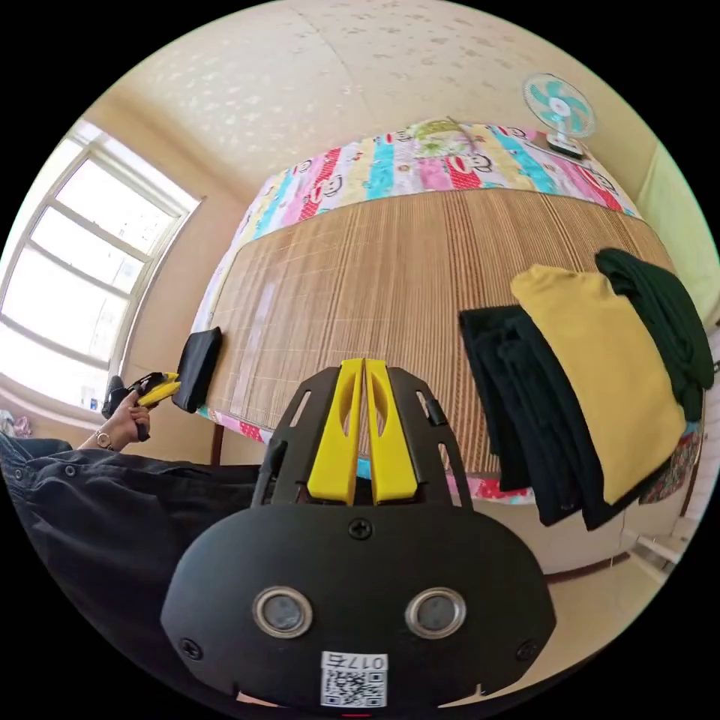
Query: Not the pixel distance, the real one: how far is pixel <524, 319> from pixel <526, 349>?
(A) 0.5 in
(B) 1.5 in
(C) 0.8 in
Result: (B)
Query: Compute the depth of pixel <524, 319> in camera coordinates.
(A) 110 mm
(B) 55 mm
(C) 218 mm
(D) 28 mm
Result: (C)
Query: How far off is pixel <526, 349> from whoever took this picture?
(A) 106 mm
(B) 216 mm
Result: (B)
